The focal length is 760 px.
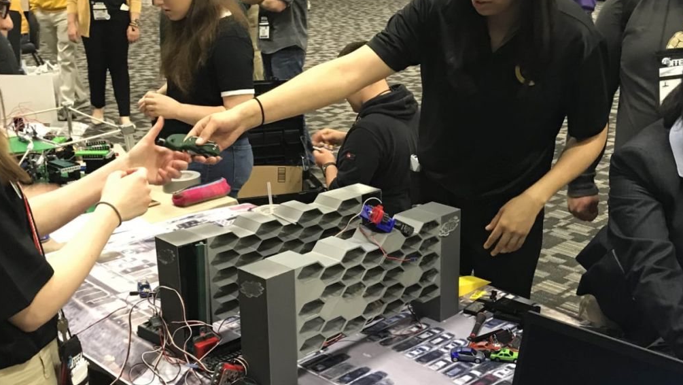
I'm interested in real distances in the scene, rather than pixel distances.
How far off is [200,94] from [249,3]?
237cm

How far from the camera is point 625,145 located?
1541 mm

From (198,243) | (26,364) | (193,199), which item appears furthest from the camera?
(193,199)

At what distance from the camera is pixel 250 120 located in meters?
1.73

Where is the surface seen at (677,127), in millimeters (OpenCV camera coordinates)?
(670, -130, 1466)

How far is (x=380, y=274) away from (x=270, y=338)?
0.29 metres

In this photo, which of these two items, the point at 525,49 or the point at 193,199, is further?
the point at 193,199

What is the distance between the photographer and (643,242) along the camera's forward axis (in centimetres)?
139

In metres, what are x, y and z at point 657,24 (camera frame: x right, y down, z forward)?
(0.78, -0.41, 1.82)

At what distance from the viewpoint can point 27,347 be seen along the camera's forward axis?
3.98 feet

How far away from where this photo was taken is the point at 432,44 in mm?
1802

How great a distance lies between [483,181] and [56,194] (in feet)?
3.06

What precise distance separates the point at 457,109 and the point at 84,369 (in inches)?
37.7

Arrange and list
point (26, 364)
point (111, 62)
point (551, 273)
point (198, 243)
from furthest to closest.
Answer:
point (111, 62), point (551, 273), point (198, 243), point (26, 364)

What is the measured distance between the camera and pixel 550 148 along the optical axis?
180 cm

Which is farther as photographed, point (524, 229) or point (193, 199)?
point (193, 199)

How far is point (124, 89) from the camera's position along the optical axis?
17.5 ft

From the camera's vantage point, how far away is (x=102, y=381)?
1.61m

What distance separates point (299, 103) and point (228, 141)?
7.4 inches

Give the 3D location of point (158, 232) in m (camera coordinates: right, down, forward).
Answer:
(-0.52, 0.11, 2.18)

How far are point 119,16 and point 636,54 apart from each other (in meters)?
4.08

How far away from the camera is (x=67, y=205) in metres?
1.54
